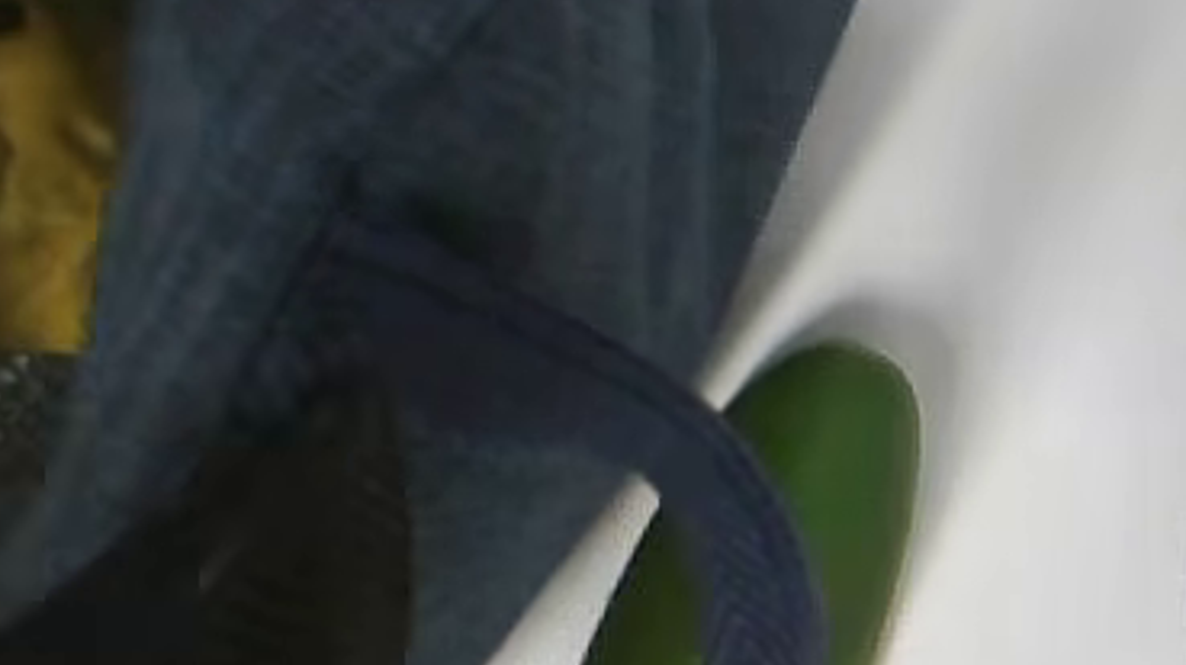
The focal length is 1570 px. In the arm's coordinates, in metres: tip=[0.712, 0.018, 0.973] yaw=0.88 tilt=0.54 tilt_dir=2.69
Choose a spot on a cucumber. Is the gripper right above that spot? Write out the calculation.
Cucumber: pixel (827, 416)
Where the gripper would land: (929, 355)
Error right in the image ≈ -0.016 m
Error up in the image ≈ -0.008 m
Image right, in the arm's axes = (cos(yaw), sin(yaw)) = (cos(0.88), sin(0.88)) = (0.637, 0.771)
Image up, in the arm's axes = (-sin(yaw), cos(yaw)) = (-0.771, 0.637)
Move = error right · image right + error up · image up = -0.016 · (0.637, 0.771) + (-0.008) · (-0.771, 0.637) = (-0.004, -0.017) m
Goal = tip + move = (0.712, 0.018) + (-0.004, -0.017) = (0.708, 0.001) m
Distance to move = √((-0.004)² + (-0.017)²) = 0.017 m
Lined up (within 0.02 m)? 0.017 < 0.02, so yes
